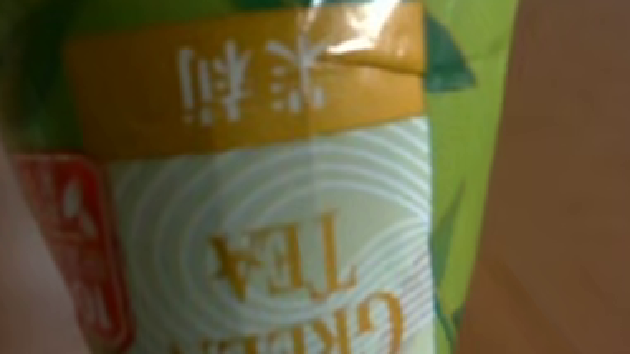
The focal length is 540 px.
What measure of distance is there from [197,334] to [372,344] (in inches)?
0.73

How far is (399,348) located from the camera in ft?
0.20

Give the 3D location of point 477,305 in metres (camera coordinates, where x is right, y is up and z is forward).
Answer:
(0.124, -0.098, 0.429)

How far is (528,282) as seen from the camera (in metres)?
0.46

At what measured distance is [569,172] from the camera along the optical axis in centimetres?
34.7

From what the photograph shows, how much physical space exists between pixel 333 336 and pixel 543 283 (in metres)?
0.45

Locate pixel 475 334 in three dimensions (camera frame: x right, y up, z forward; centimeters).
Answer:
(12.2, -11.9, 42.5)

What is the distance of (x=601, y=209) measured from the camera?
14.14 inches

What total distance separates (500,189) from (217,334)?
1.204ft

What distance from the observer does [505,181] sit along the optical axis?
0.38 metres

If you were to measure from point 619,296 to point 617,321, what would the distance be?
32 millimetres

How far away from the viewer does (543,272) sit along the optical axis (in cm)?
44.5

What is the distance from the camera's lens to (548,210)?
385 mm

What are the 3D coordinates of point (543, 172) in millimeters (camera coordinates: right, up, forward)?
(149, 3, 358)

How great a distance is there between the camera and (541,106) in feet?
1.04

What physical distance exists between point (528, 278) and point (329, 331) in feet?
1.46

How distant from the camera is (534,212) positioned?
39.4 cm
